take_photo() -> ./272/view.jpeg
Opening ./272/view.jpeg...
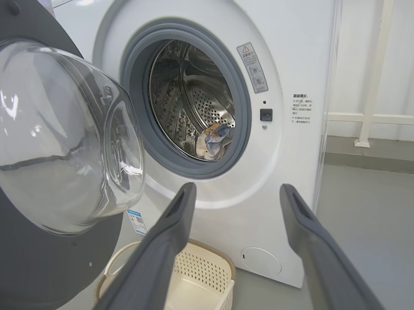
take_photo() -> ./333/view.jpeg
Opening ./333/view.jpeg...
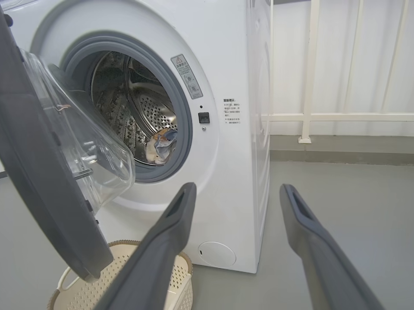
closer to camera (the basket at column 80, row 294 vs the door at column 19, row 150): The door.
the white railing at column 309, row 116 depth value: 1065 millimetres.
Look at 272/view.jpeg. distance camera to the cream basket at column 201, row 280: 554 millimetres.
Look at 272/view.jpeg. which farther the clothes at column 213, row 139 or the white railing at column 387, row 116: The white railing.
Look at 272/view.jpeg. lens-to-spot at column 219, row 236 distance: 542 millimetres.
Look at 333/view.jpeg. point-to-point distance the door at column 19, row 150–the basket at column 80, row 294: 492 millimetres.
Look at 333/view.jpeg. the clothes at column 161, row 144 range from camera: 616 millimetres.
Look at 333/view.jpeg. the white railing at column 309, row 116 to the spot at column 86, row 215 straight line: 1101 millimetres.
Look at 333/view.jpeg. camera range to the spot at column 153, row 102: 770 millimetres.
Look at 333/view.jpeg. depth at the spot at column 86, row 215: 238 millimetres.
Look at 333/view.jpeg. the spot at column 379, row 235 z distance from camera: 611 millimetres.
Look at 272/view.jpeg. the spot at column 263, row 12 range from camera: 286 millimetres.
